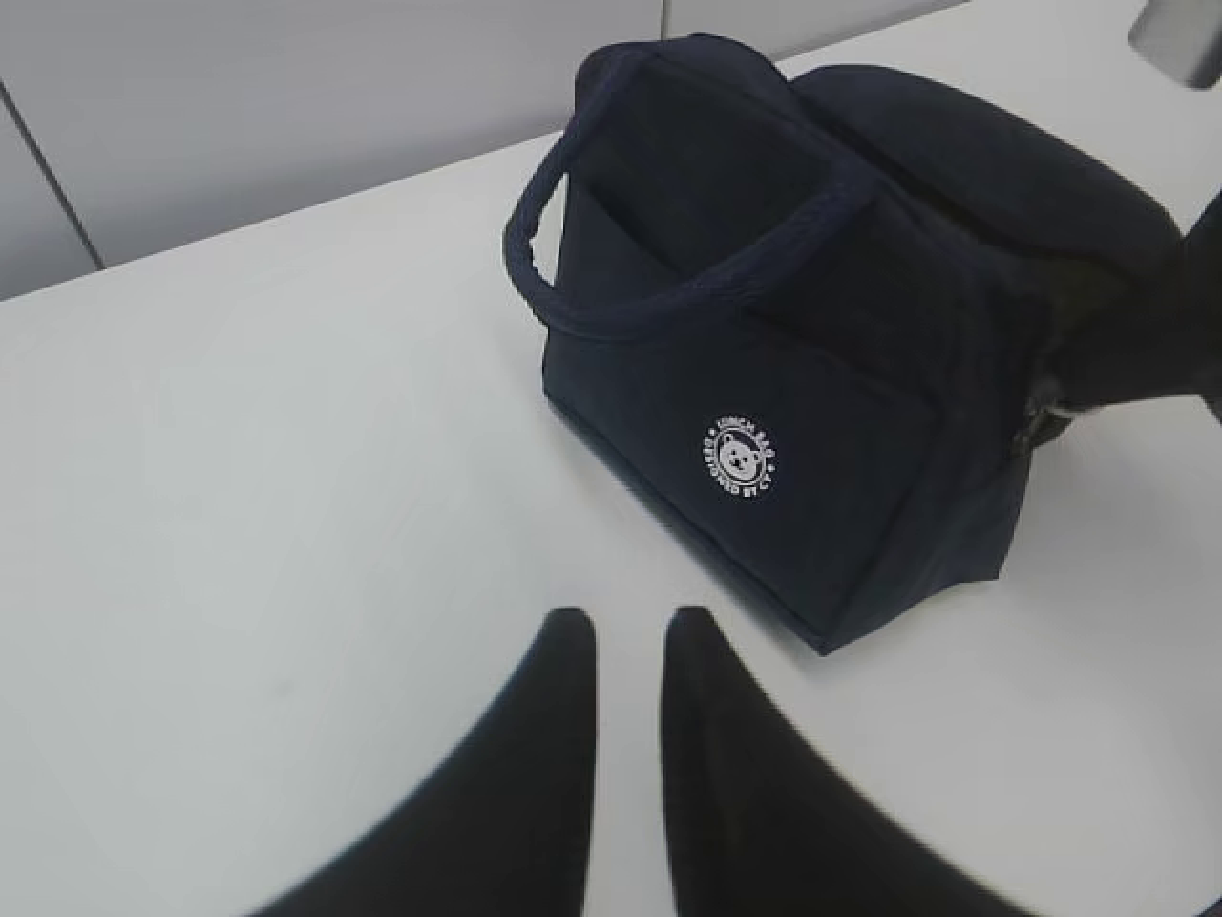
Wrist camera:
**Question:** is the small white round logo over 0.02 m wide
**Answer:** Yes.

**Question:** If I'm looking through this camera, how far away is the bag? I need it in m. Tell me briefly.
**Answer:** 0.300 m from the camera.

